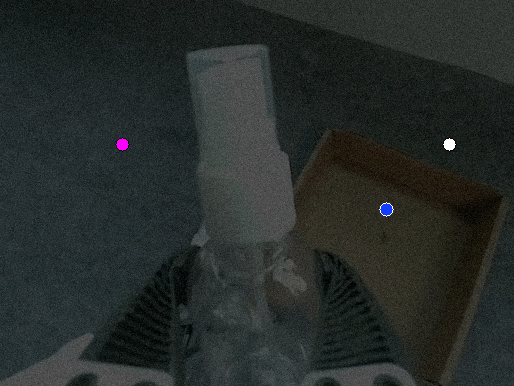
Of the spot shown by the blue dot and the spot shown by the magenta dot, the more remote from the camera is the spot shown by the magenta dot.
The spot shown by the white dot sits 34.8 cm from the camera.
